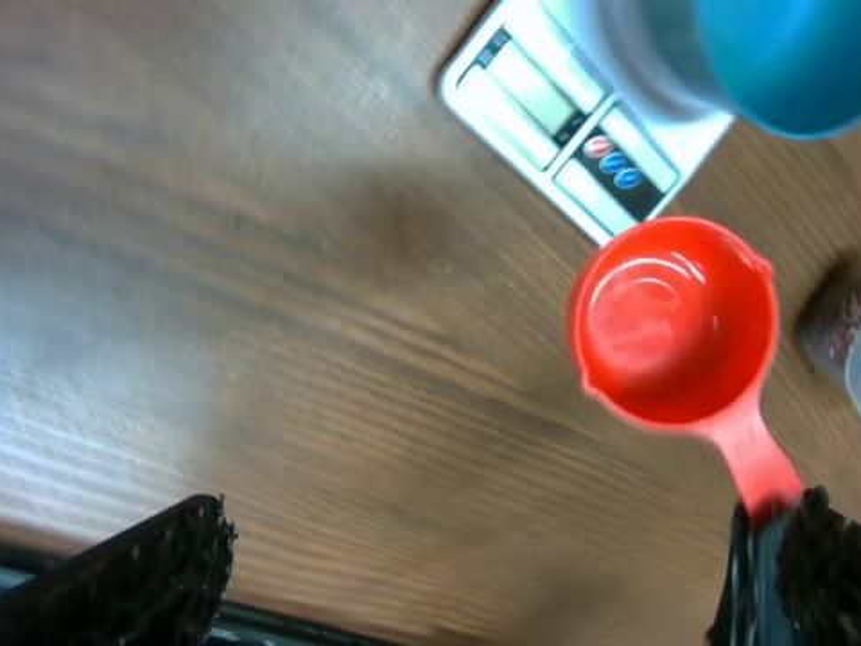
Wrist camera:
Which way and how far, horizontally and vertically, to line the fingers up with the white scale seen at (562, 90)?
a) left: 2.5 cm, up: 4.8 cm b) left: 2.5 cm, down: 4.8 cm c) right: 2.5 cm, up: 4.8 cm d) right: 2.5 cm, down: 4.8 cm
c) right: 2.5 cm, up: 4.8 cm

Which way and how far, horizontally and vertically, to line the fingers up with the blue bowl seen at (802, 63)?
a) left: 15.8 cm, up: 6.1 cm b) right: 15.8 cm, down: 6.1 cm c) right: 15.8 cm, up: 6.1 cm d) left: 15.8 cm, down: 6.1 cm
c) right: 15.8 cm, up: 6.1 cm

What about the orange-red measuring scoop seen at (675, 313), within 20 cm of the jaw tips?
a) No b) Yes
b) Yes

